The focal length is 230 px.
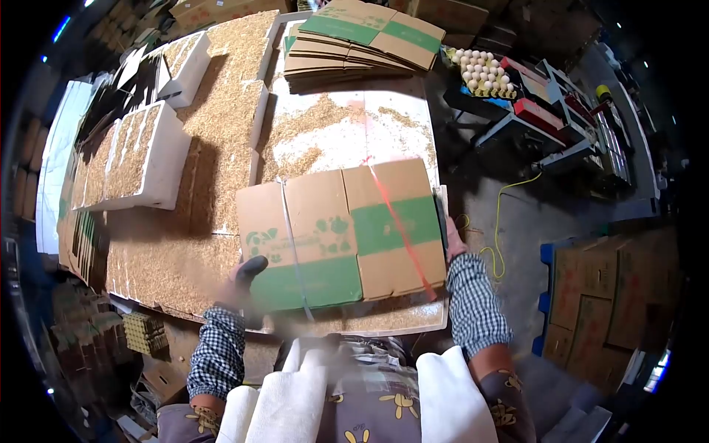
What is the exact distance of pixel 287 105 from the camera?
24.73 inches

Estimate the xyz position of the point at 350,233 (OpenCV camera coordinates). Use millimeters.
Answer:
(1, 23, 446)

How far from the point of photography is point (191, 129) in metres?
0.53

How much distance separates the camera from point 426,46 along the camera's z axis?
1.638 ft

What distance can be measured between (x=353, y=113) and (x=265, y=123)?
27.2cm

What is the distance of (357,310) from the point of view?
0.57 meters

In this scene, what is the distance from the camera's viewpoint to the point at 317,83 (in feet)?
1.99

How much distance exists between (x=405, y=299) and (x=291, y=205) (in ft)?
1.27

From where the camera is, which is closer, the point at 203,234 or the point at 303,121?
the point at 203,234

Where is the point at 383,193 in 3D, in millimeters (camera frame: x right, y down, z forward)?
(68, -57, 455)

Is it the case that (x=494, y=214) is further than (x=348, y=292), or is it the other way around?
(x=494, y=214)

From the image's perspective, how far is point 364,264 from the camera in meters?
0.45

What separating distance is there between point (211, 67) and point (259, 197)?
613 millimetres

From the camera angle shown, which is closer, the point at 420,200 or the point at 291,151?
the point at 420,200

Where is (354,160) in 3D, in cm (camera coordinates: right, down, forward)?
(1.2, -17.0, 61.6)

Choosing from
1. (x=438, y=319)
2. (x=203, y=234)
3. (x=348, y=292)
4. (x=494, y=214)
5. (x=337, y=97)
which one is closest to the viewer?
(x=348, y=292)

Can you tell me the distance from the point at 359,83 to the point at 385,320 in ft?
2.33

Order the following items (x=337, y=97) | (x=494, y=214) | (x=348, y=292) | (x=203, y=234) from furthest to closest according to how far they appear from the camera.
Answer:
1. (x=494, y=214)
2. (x=337, y=97)
3. (x=203, y=234)
4. (x=348, y=292)

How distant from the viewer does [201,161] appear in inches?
21.04

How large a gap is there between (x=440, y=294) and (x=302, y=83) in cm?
75.6

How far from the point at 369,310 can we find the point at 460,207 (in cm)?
105.2

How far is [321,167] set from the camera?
60.7 cm

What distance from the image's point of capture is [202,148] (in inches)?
21.18
